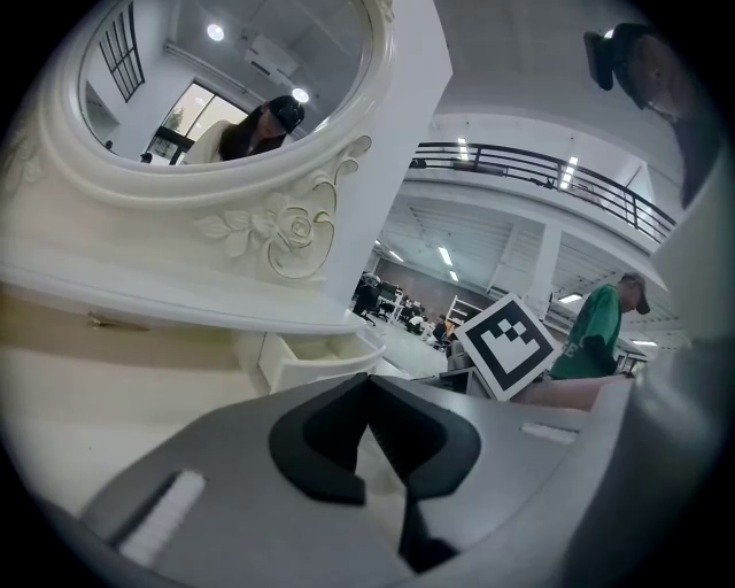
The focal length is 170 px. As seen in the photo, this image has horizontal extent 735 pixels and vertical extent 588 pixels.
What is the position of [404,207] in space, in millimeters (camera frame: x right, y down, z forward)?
(774, -1759, 3324)

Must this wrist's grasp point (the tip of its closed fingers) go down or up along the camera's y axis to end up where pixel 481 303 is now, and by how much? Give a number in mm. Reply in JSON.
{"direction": "down", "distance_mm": 274}

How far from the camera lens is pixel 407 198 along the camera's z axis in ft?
8.954

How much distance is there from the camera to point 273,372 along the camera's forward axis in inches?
6.56

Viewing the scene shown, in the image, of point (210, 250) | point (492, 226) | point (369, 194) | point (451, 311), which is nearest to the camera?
point (210, 250)

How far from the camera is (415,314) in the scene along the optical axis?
5147 mm

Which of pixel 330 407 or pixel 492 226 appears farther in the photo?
pixel 492 226

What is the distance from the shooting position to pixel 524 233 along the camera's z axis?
212.7 cm

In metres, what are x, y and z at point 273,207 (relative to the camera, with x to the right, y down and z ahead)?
(-0.137, -0.125, 0.222)

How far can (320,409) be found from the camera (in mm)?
66

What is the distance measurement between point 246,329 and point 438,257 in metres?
4.612

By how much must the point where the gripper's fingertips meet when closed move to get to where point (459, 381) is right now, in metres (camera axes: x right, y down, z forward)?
(0.063, 0.016, 0.006)

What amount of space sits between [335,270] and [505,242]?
12.085 ft

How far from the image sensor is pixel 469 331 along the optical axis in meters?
0.122

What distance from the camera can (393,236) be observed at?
4.182 m

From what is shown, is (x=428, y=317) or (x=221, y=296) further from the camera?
(x=428, y=317)

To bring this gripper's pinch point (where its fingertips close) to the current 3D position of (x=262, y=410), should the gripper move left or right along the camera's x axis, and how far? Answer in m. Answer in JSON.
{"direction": "left", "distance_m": 0.053}

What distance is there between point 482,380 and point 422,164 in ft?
12.602

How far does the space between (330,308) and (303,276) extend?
8.0 cm

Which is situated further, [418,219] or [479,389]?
[418,219]

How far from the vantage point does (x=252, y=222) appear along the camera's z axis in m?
0.208

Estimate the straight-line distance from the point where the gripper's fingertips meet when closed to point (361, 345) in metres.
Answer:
0.210

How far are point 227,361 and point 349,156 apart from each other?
384 mm

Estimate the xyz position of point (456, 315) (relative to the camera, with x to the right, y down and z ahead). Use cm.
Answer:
(257.8, 66.6, 466.4)

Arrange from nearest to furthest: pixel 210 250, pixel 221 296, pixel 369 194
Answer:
pixel 221 296
pixel 210 250
pixel 369 194

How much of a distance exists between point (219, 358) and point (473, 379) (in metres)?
0.280

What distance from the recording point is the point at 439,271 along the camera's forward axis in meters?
4.715
